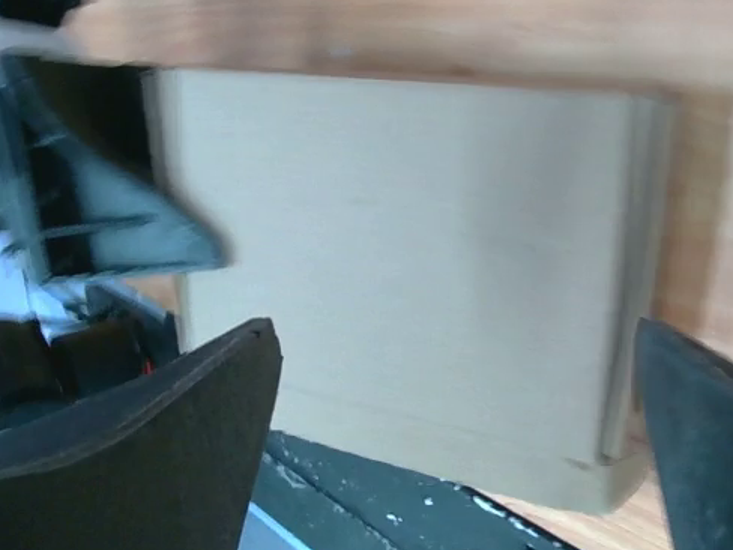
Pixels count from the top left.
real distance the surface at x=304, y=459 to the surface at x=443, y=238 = 0.262 metres
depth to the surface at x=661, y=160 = 0.205 metres
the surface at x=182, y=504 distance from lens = 0.105 metres
